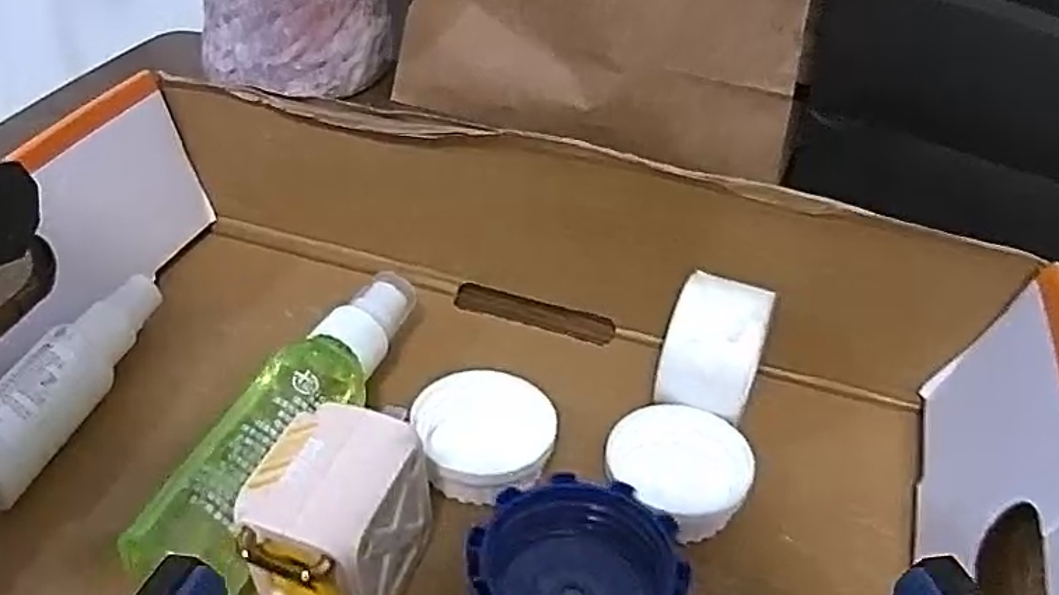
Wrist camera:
(1) With 12 o'clock as straight ahead, which is closer to the direction of the tape roll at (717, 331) for a viewer in front of the camera looking back at it: 3 o'clock or 9 o'clock?
a) 9 o'clock
b) 3 o'clock
Solution: a
(2) If the image is split into two equal columns numbered 0 and 1 from the right, which holds the tape roll, column 0 or column 1?
a) column 1
b) column 0
Solution: b
